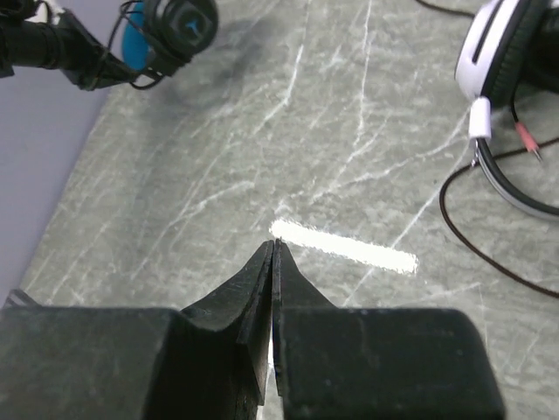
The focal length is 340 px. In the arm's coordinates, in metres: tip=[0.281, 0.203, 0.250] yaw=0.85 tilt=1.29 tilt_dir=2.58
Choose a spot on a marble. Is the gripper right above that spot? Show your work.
Marble: at (319, 118)
Where the gripper would land: (397, 303)
Error right in the picture ~ -0.075 m
Error up in the picture ~ 0.242 m
Picture right, in the arm's axes = (cos(yaw), sin(yaw)) = (cos(0.85), sin(0.85)) = (0.660, 0.751)
Picture up, in the arm's axes = (-sin(yaw), cos(yaw)) = (-0.751, 0.660)
Move = error right * picture right + error up * picture up = -0.075 * (0.660, 0.751) + 0.242 * (-0.751, 0.660) = (-0.231, 0.103) m
Goal = tip + move = (0.281, 0.203) + (-0.231, 0.103) = (0.050, 0.306) m
Distance to move = sqrt((-0.231)**2 + 0.103**2) = 0.253 m
Lined up (within 0.02 m)? 0.253 >= 0.02, so no
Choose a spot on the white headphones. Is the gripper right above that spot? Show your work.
White headphones: at (505, 25)
Where the gripper would land: (397, 303)
Error right in the picture ~ 0.131 m
Error up in the picture ~ 0.203 m
Picture right, in the arm's axes = (cos(yaw), sin(yaw)) = (cos(0.85), sin(0.85)) = (0.660, 0.751)
Picture up, in the arm's axes = (-sin(yaw), cos(yaw)) = (-0.751, 0.660)
Move = error right * picture right + error up * picture up = 0.131 * (0.660, 0.751) + 0.203 * (-0.751, 0.660) = (-0.066, 0.232) m
Goal = tip + move = (0.281, 0.203) + (-0.066, 0.232) = (0.215, 0.435) m
Distance to move = sqrt((-0.066)**2 + 0.232**2) = 0.241 m
Lined up (within 0.02 m)? 0.241 >= 0.02, so no
